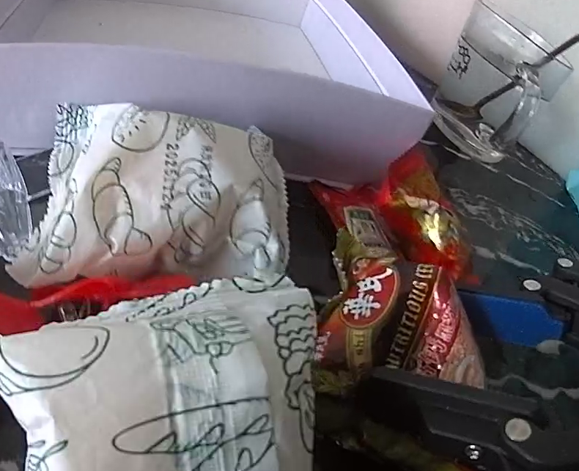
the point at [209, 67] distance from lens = 17.4 cm
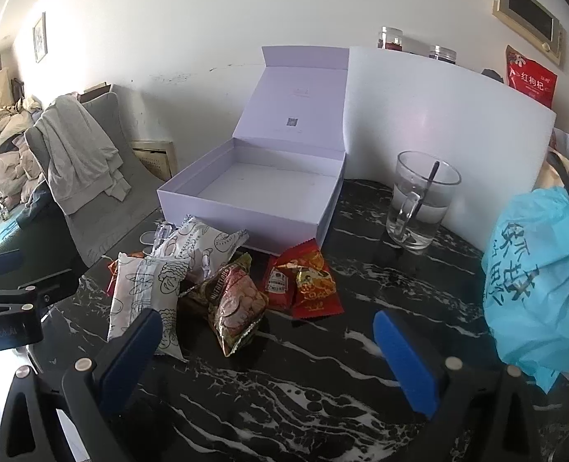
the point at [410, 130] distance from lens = 34.8 cm
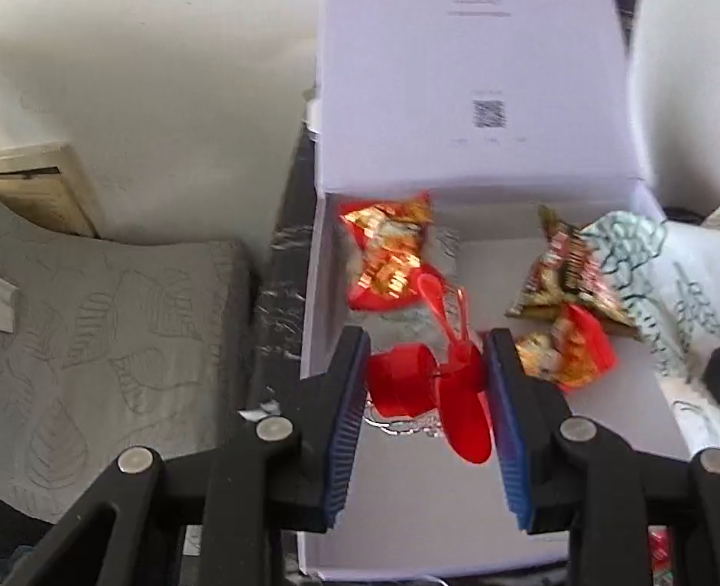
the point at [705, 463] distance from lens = 6.2 cm
